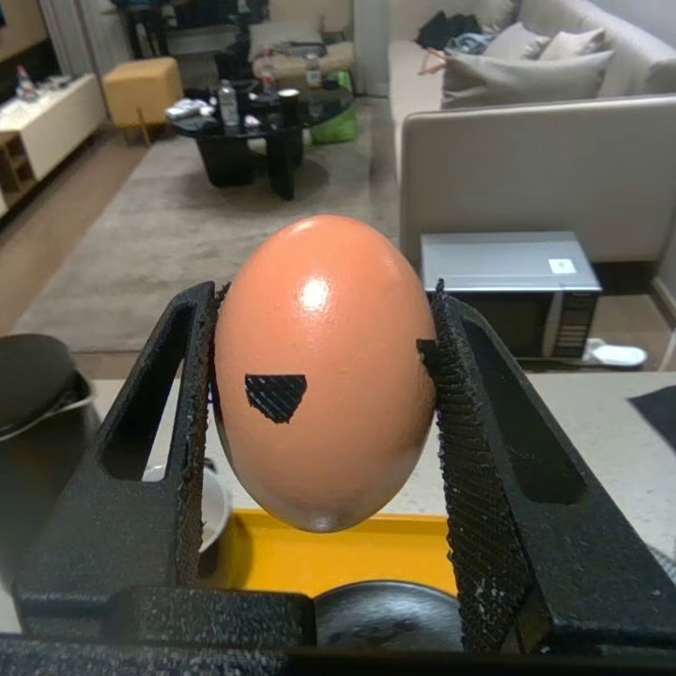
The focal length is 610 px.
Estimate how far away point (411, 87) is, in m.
2.749
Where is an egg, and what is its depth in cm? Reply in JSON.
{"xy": [323, 395], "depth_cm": 9.6}
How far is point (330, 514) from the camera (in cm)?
10.7
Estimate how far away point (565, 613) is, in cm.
6.5
